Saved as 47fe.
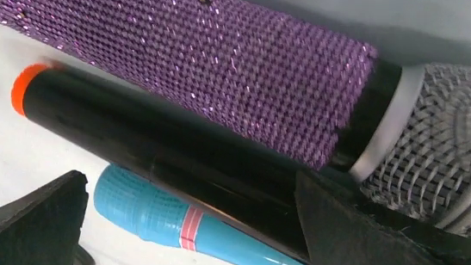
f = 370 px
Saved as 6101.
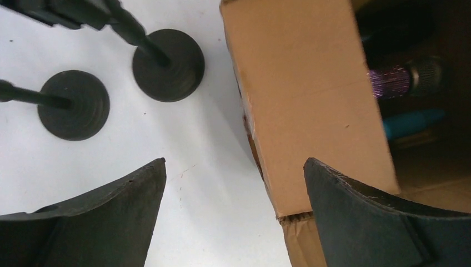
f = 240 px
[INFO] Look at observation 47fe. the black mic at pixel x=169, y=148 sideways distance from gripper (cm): left by 1.0
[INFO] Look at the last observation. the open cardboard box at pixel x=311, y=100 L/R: right
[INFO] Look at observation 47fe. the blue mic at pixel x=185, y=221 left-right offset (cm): left by 0.3
